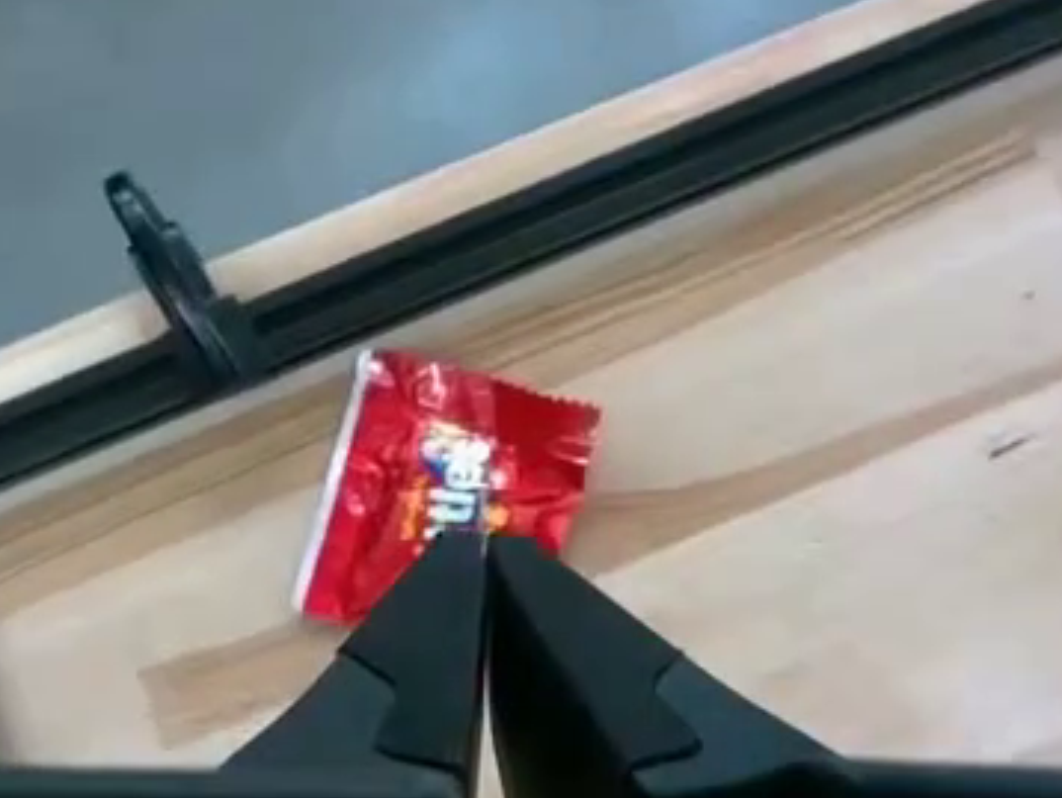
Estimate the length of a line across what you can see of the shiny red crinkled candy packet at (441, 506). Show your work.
Physical span ≈ 7.4 cm
Opposite edges: (328, 475), (563, 540)
Span in the image = √((563 − 328)² + (540 − 475)²) = 244 px
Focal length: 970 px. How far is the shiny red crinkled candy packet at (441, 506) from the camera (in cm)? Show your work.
Distance = focal length × physical span / span in the image = 970 × 7.4 / 244 = 29.4 cm
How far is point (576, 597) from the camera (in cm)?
8.5
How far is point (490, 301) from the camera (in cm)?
31.0
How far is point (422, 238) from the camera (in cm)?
29.9
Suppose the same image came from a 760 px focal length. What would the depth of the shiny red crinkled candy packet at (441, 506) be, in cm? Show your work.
Distance = focal length × physical span / span in the image = 760 × 7.4 / 244 = 23.0 cm
